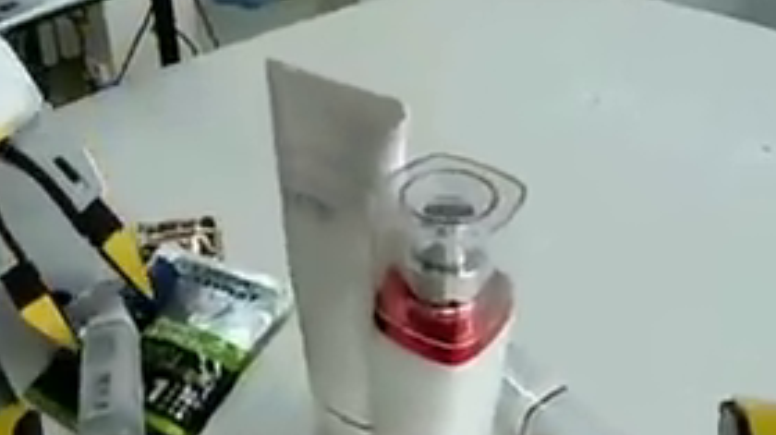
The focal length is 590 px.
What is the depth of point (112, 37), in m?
2.032
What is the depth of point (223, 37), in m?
3.242
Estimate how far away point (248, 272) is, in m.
0.376
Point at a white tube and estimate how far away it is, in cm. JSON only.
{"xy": [339, 134], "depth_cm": 18.0}
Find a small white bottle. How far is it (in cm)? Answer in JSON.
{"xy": [444, 300], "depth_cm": 16.6}
